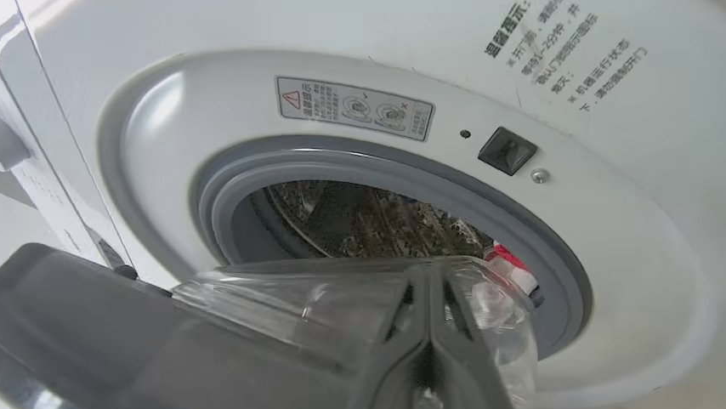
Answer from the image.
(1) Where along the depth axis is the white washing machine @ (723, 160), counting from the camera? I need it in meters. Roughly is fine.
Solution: 0.14 m.
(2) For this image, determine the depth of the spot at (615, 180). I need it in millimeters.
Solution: 187 mm.
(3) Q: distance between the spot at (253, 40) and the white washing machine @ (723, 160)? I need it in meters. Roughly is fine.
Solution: 0.19 m.
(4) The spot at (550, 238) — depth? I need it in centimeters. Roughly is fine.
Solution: 23 cm.
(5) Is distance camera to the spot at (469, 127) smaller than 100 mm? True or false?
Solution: False.
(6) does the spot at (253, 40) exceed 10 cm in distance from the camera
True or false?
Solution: True.
